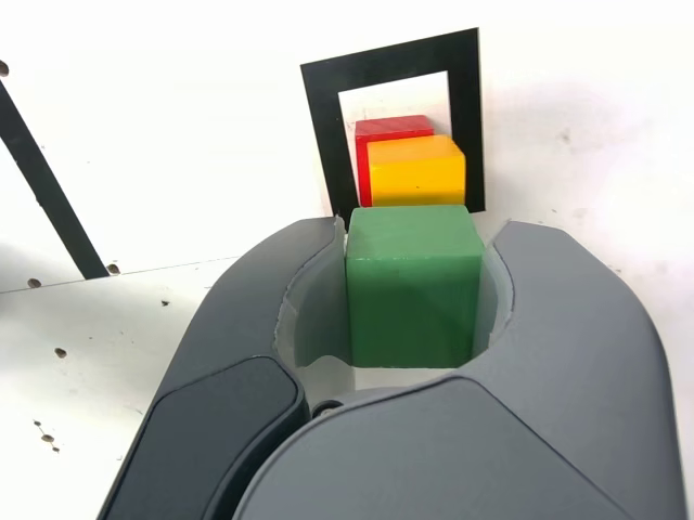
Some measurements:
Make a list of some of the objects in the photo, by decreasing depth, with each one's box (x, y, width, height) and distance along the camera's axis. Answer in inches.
- red cube: [356, 115, 78, 92]; 8.8 in
- yellow cube: [368, 135, 97, 71]; 6.8 in

